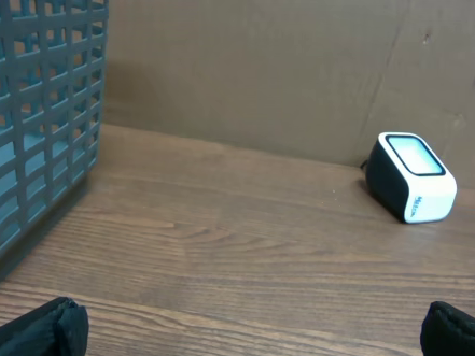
Query: Is the basket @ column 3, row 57 beyond where the jaws end up after a 90 millimeters advance along their pointing direction? Yes or no?
Result: yes
Query: What's the lateral misalignment of the basket relative to the jaws in mm?
Result: left 152 millimeters
Query: in my own camera frame should I move up or down so I'm pointing straight at the basket
Result: up
